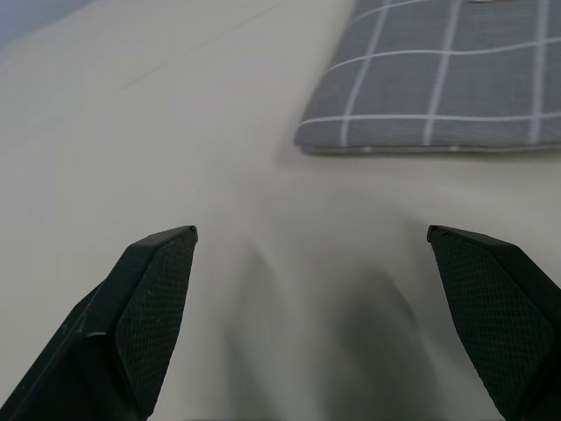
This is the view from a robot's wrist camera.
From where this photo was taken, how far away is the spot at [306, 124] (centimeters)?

17.1 centimeters or so.

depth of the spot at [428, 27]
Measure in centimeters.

Looks like 17.1 centimeters.

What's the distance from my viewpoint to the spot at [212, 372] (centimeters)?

Looks like 11.9 centimeters.

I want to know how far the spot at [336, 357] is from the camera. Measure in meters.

The spot at [336, 357] sits about 0.111 meters away.

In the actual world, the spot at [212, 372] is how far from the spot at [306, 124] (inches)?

My estimate is 4.6 inches.

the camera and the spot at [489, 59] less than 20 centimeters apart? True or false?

true

